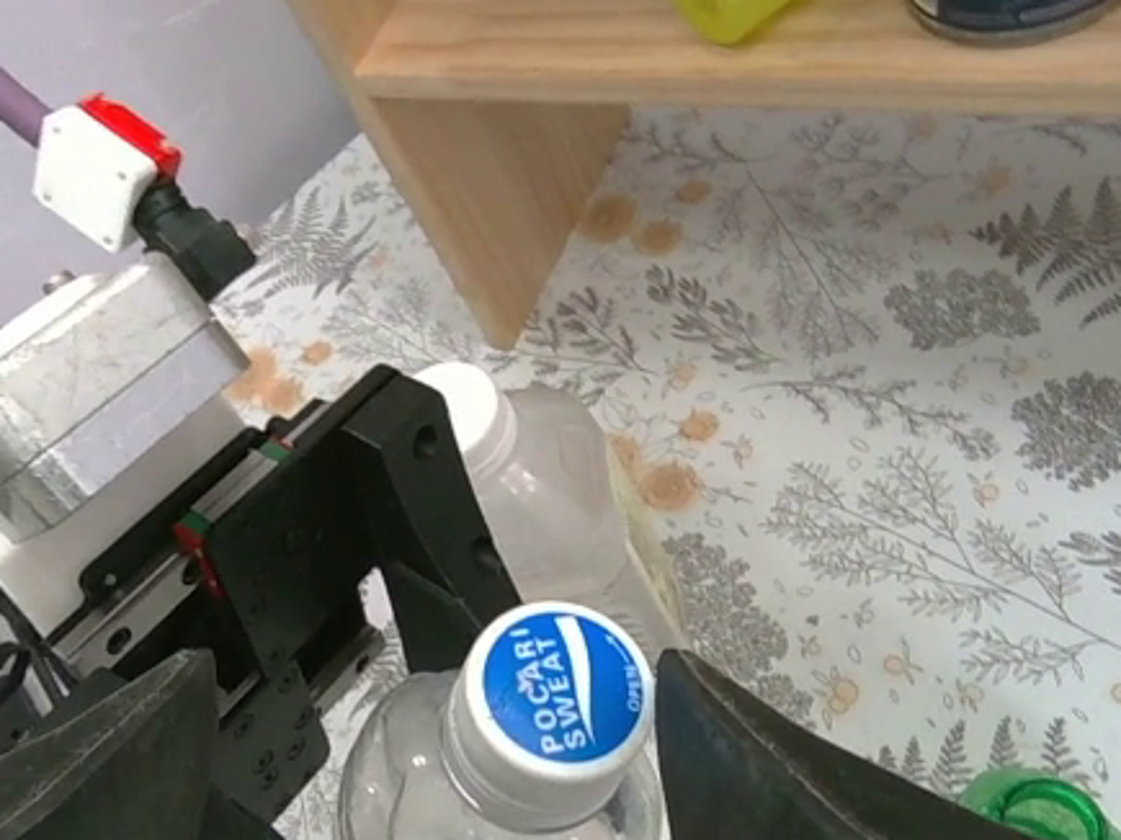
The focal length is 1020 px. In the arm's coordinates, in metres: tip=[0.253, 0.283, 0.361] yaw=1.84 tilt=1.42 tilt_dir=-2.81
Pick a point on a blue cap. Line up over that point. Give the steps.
Blue cap: pixel (560, 715)
Where the gripper would land: (458, 696)
Gap right in the image: about 0.015 m
Gap up in the image: about -0.003 m
Image right, in the arm's axes = (cos(yaw), sin(yaw)) = (cos(1.84), sin(1.84)) = (-0.266, 0.964)
Image up, in the arm's axes = (-sin(yaw), cos(yaw)) = (-0.964, -0.266)
Move = gap right * image right + gap up * image up = 0.015 * (-0.266, 0.964) + (-0.003) * (-0.964, -0.266) = (-0.001, 0.015) m
New position = tip + move = (0.253, 0.283) + (-0.001, 0.015) = (0.252, 0.298) m
Distance to move = sqrt((-0.001)^2 + 0.015^2) = 0.015 m
Lined up already (within 0.02 m)? 0.015 < 0.02, so yes
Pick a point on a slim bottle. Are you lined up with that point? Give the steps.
Slim bottle: pixel (534, 470)
Where the gripper would land: (458, 696)
Gap right in the image: about -0.026 m, ignoring height (the point only appears right of the landing spot because of the viewpoint)
Gap up in the image: about 0.134 m
Image right, in the arm's axes = (cos(yaw), sin(yaw)) = (cos(1.84), sin(1.84)) = (-0.266, 0.964)
Image up, in the arm's axes = (-sin(yaw), cos(yaw)) = (-0.964, -0.266)
Move = gap right * image right + gap up * image up = -0.026 * (-0.266, 0.964) + 0.134 * (-0.964, -0.266) = (-0.122, -0.061) m
New position = tip + move = (0.253, 0.283) + (-0.122, -0.061) = (0.131, 0.222) m
Distance to move = sqrt((-0.122)^2 + (-0.061)^2) = 0.136 m
Lined up (within 0.02 m)? 0.136 >= 0.02, so no
